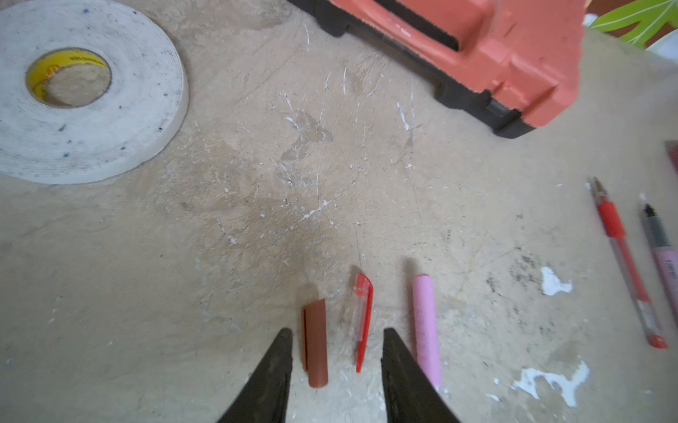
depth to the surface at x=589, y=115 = 26 cm
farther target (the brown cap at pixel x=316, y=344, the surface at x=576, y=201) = the surface at x=576, y=201
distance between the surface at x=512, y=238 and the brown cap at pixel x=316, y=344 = 17 cm
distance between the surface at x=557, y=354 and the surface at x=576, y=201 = 13 cm
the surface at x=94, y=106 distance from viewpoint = 14 cm
